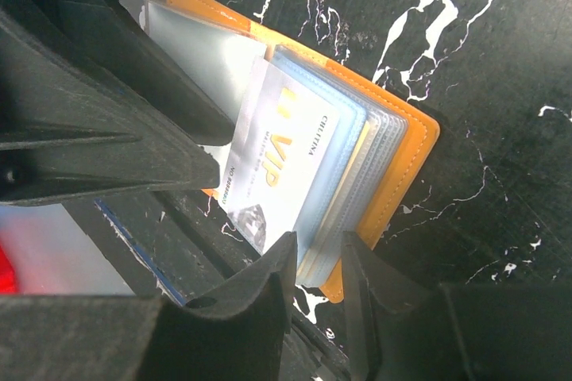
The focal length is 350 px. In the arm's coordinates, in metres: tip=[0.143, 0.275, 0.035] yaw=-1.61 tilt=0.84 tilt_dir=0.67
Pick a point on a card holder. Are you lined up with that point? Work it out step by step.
Card holder: pixel (400, 182)
Where the gripper would land, going straight down: (319, 237)
Offset right in the picture ≈ 0.030 m
Offset up in the picture ≈ 0.025 m
Picture right, in the arm's axes = (cos(yaw), sin(yaw)) = (cos(-1.61), sin(-1.61)) = (-0.039, -0.999)
Picture up, in the arm's axes = (-sin(yaw), cos(yaw)) = (0.999, -0.039)
Move = offset right × picture right + offset up × picture up = 0.030 × (-0.039, -0.999) + 0.025 × (0.999, -0.039) = (0.024, -0.031) m
Goal = tip + move = (0.143, 0.275) + (0.024, -0.031) = (0.167, 0.244) m
Distance to move = √(0.024² + (-0.031)²) = 0.039 m
Lined up (within 0.02 m)? 0.039 ≥ 0.02, so no
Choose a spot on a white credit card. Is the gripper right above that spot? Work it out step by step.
White credit card: pixel (288, 119)
Where the gripper would land, going straight down: (319, 237)
Offset right in the picture ≈ -0.016 m
Offset up in the picture ≈ 0.049 m
Picture right, in the arm's axes = (cos(yaw), sin(yaw)) = (cos(-1.61), sin(-1.61)) = (-0.039, -0.999)
Picture up, in the arm's axes = (-sin(yaw), cos(yaw)) = (0.999, -0.039)
Move = offset right × picture right + offset up × picture up = -0.016 × (-0.039, -0.999) + 0.049 × (0.999, -0.039) = (0.050, 0.014) m
Goal = tip + move = (0.143, 0.275) + (0.050, 0.014) = (0.193, 0.289) m
Distance to move = √(0.050² + 0.014²) = 0.052 m
Lined up (within 0.02 m)? 0.052 ≥ 0.02, so no
